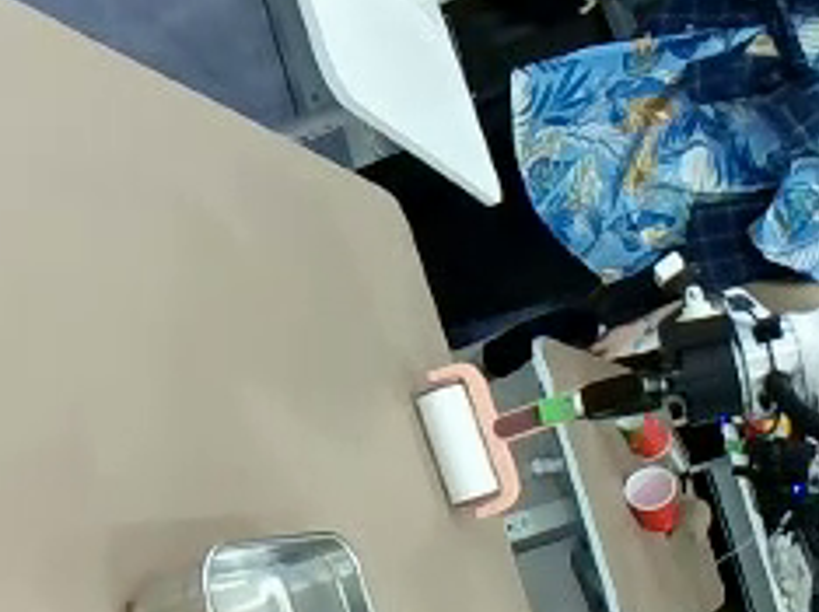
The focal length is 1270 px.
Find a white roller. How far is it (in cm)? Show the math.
Position in the image: (446, 414)
Opposite edges: (440, 390), (475, 497)
Apparent size = sqrt((475 - 440)^2 + (497 - 390)^2) = 113 px
True size: about 9.7 cm
Depth = focal length * true size / apparent size = 1270 * 9.7 / 113 = 109.0 cm
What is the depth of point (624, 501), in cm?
233.5
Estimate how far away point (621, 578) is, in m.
2.129
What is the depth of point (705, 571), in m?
2.743
